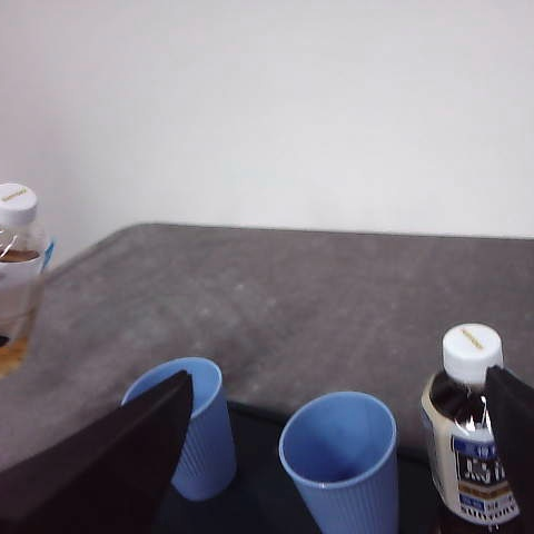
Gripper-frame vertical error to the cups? 0.22 m down
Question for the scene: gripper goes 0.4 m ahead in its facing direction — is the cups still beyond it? no
